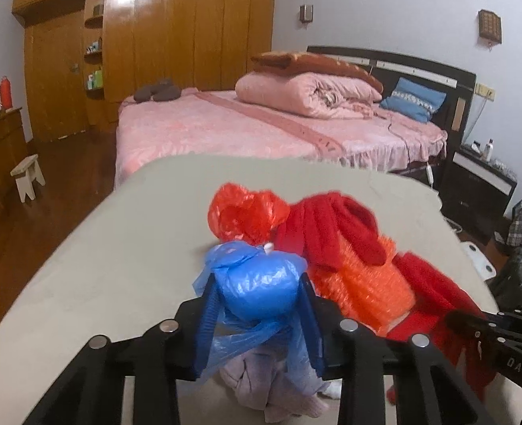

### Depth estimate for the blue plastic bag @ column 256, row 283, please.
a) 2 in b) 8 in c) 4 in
c

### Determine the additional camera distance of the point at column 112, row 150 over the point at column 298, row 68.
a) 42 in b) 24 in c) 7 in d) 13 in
a

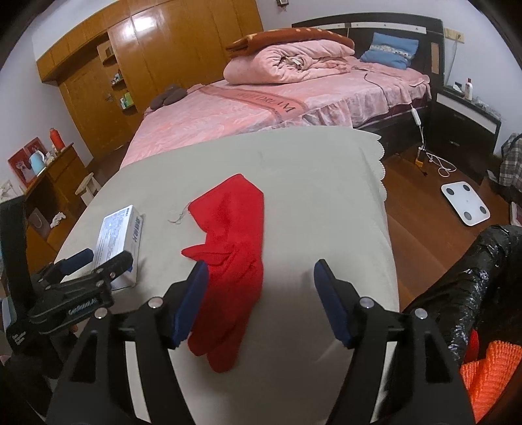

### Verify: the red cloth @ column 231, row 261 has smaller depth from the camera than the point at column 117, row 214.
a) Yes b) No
a

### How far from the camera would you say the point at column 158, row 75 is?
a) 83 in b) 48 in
a

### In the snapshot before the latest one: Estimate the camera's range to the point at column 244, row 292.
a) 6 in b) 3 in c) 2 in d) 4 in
d

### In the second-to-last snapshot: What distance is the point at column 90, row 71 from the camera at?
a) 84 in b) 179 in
a

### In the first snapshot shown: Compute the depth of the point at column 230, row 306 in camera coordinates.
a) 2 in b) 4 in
b

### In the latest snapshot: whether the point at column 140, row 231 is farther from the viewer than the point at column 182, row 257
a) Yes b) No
a

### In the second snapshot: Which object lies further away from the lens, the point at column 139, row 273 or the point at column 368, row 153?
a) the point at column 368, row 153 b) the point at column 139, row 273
a

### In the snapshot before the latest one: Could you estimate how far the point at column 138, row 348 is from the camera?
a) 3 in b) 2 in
b

